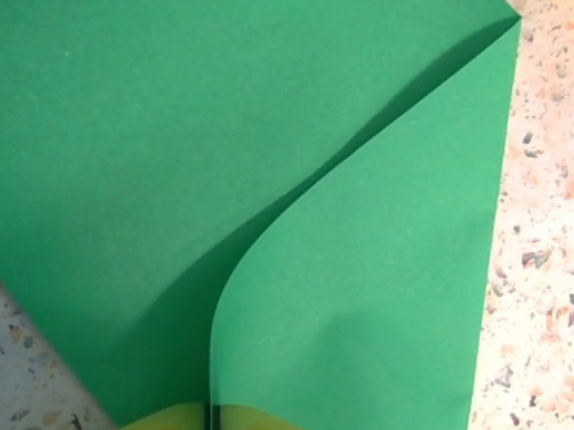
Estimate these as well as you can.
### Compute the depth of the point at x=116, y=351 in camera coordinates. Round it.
0.09m

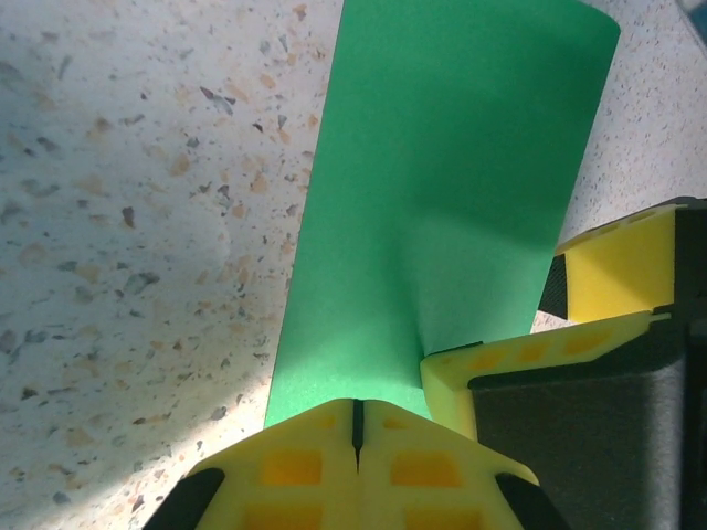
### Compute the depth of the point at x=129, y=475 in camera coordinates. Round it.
0.09m

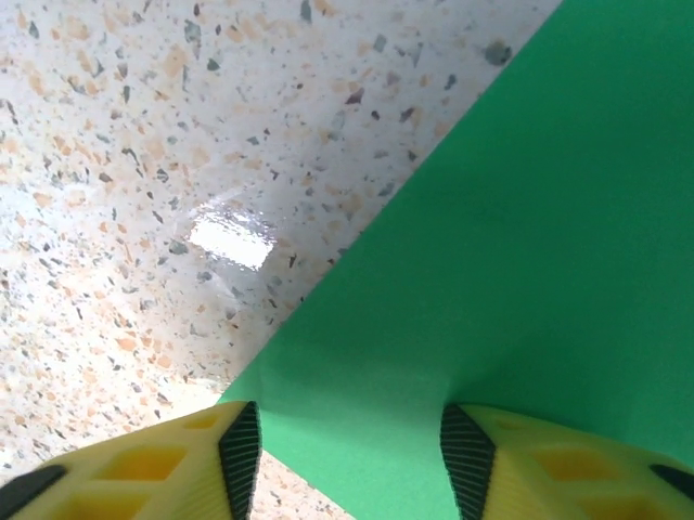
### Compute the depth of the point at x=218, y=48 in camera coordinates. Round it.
0.07m

